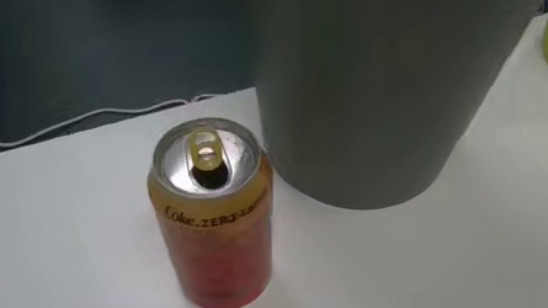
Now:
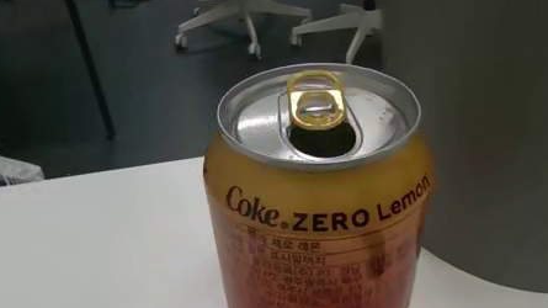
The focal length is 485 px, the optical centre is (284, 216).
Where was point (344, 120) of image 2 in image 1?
[221, 162]
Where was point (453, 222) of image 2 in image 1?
[305, 172]
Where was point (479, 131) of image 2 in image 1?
[311, 124]
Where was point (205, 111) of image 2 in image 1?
[91, 5]
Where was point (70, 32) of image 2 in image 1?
out of view
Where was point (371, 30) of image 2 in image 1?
out of view
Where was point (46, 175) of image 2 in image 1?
out of view
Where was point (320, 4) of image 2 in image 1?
out of view
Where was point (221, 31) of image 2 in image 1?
out of view
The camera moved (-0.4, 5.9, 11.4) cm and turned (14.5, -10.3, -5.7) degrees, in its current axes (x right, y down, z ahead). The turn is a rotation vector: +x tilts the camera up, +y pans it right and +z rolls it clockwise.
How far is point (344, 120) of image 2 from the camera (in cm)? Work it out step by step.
Same point in image 1: (221, 162)
Lens distortion: small
Without the rotation = (221, 162) rotated by (-14.5, 10.3, 5.7) degrees = (308, 284)
Parallax in y = 284 - 120 = 164 px
Pixels from centre = 284 - 216 = 68 px
Depth = (focal length × move down - pixels from centre × move ahead) / parallax = (485 × 5.9 - 68 × 11.4) / 164 = (2861.5 - 775.2) / 164 = 2086.3 / 164 = 12.7 cm
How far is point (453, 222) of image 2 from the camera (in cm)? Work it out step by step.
Same point in image 1: (305, 172)
Lens distortion: small
Without the rotation = (305, 172) rotated by (-14.5, 10.3, 5.7) degrees = (393, 303)
Parallax in y = 303 - 222 = 81 px
Pixels from centre = 303 - 216 = 87 px
Depth = (focal length × move down - pixels from centre × move ahead) / parallax = (485 × 5.9 - 87 × 11.4) / 81 = (2861.5 - 991.8) / 81 = 1869.7 / 81 = 23.1 cm
